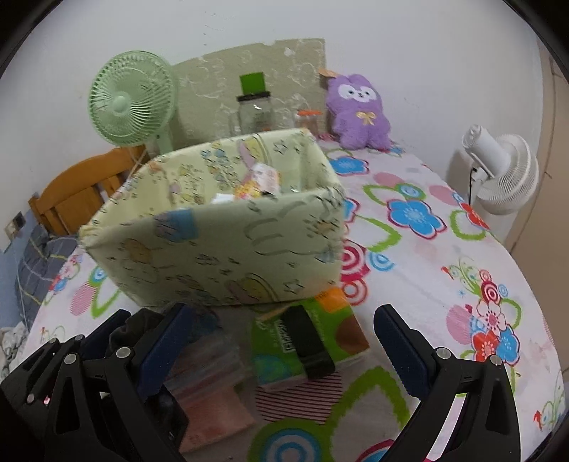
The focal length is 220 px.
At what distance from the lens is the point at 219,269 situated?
0.454 ft

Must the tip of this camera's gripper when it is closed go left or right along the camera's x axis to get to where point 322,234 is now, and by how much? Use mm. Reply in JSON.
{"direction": "right", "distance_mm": 21}

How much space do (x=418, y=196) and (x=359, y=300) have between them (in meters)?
0.20

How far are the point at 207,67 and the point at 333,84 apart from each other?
1.062 ft

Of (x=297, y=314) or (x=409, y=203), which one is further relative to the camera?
(x=409, y=203)

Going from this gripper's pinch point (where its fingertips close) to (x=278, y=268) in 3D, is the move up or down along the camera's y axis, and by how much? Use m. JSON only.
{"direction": "up", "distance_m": 0.020}

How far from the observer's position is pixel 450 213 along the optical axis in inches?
9.12

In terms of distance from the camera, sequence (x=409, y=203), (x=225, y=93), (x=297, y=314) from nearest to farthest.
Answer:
(x=297, y=314) < (x=409, y=203) < (x=225, y=93)

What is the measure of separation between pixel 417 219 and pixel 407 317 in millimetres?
140

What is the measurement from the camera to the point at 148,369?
0.06 meters

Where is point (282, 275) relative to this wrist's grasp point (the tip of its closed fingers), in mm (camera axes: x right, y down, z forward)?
(-1, -15, 16)

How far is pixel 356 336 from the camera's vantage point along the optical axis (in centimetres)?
12.3

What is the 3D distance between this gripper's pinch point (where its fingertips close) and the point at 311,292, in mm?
36

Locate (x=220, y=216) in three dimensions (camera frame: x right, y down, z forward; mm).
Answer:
(-32, -14, 110)

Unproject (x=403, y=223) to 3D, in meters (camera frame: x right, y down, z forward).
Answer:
(0.141, -0.024, 0.227)

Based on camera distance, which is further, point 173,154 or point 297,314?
point 173,154

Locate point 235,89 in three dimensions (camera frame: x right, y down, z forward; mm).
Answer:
(-124, -400, 458)

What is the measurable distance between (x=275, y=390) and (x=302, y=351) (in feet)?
0.12

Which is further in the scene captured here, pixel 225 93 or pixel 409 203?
pixel 225 93

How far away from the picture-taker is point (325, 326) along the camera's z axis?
0.427 feet

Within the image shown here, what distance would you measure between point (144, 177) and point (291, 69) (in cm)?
46.2

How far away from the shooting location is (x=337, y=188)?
0.359 ft

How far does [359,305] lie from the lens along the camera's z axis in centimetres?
16.2

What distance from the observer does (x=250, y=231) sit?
0.12m

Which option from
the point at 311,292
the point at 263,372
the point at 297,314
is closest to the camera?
the point at 263,372

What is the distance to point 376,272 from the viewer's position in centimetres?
18.3

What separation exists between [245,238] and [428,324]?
152 millimetres
